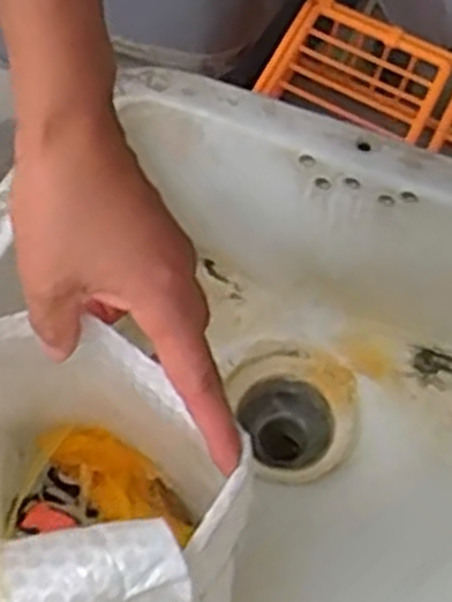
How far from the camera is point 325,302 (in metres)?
0.703

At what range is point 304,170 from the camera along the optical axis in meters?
0.606

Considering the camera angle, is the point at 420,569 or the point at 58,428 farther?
the point at 420,569

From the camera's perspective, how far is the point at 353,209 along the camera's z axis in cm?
61.5

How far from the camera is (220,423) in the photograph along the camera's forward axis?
381 millimetres

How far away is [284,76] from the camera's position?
71.0cm

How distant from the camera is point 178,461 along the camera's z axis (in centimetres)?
49.2

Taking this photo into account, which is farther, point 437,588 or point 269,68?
point 269,68

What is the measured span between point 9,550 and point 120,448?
0.185 m

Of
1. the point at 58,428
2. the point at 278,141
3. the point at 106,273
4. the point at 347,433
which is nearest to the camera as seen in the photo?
the point at 106,273

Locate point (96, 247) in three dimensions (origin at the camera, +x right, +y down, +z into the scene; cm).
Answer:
(-4.9, -2.0, 34.7)

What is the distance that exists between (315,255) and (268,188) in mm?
65

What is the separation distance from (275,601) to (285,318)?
0.658 ft

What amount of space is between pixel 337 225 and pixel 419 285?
72mm

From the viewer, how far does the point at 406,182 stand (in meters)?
0.581

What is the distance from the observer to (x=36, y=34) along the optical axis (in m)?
0.328

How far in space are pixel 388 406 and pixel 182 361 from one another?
347 mm

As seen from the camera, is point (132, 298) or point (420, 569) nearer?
point (132, 298)

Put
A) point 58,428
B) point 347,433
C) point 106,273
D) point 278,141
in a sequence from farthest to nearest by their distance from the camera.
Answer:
1. point 347,433
2. point 278,141
3. point 58,428
4. point 106,273

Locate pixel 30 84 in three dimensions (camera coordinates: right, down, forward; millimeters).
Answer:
(-73, -81, 337)

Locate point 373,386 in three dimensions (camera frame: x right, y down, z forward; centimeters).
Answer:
(10.6, 6.0, 69.5)

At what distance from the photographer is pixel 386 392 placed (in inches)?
27.22
